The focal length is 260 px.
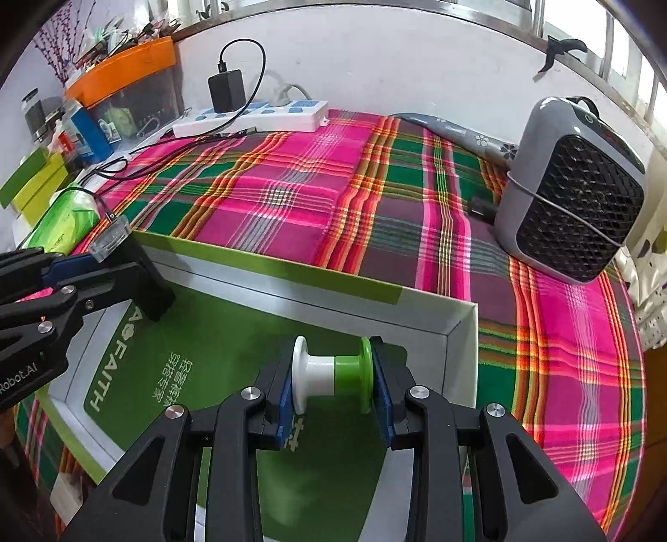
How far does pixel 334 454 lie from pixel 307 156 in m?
0.261

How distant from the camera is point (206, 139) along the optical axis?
0.299 m

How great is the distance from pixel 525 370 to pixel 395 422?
0.109 m

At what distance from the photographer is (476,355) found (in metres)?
0.090

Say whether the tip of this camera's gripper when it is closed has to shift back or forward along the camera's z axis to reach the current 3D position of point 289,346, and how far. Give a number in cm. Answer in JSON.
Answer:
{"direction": "back", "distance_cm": 2.4}

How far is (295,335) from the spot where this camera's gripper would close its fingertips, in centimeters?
2.2

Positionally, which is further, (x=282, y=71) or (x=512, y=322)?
(x=282, y=71)

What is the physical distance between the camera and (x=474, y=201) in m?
0.201

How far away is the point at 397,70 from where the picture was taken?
27.9cm

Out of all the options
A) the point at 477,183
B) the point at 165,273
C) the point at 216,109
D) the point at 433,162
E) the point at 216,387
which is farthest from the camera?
the point at 216,109

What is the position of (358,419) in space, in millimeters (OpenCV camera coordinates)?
(13, 66, 108)

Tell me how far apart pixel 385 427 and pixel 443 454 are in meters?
0.025

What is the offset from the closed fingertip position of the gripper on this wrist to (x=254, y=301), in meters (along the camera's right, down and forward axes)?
(-0.046, -0.024, 0.015)

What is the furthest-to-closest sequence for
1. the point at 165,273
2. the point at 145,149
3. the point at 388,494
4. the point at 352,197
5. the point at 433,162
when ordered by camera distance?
1. the point at 145,149
2. the point at 433,162
3. the point at 352,197
4. the point at 165,273
5. the point at 388,494

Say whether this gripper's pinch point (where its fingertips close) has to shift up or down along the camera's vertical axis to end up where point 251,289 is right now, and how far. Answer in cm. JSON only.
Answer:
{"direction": "up", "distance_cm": 3.1}

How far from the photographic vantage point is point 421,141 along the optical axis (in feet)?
0.929

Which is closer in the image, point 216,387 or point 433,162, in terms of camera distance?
point 216,387

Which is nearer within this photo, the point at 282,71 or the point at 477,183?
the point at 477,183

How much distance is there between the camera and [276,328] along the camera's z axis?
13.6 centimetres

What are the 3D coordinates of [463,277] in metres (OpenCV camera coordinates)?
(0.089, -0.002, 0.157)

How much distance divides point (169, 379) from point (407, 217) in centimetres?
19.3

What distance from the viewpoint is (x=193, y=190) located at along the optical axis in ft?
0.710

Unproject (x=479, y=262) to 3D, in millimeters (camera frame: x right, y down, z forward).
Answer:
(105, -12, 162)

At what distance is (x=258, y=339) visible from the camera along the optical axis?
13.2 centimetres

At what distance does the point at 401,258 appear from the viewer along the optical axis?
167 mm

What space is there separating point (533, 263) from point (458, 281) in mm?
71

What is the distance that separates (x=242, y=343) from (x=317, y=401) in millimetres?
50
